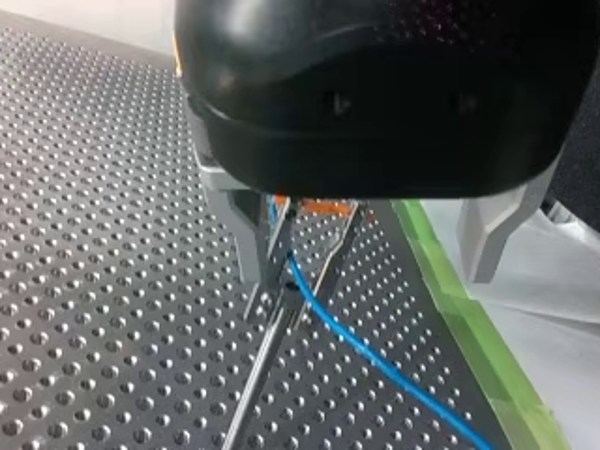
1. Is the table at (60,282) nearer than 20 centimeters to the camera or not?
no
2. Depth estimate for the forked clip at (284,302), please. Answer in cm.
23 centimeters.
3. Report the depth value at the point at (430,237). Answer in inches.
Approximately 23 inches.
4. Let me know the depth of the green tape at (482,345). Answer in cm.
The camera is 45 centimeters from the green tape at (482,345).
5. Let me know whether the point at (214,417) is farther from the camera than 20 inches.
no
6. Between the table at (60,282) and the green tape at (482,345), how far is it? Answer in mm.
Close to 317 millimeters.
